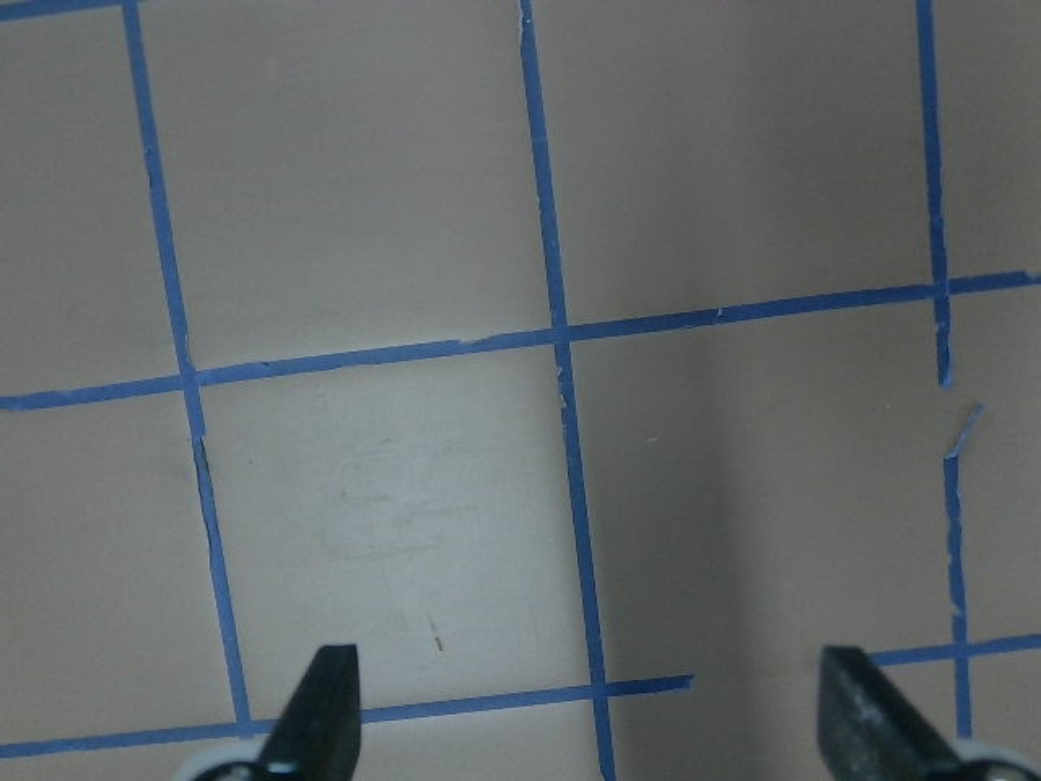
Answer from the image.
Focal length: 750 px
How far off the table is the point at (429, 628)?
0.0 centimetres

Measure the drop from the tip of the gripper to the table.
33.1 centimetres

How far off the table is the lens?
48.4 centimetres

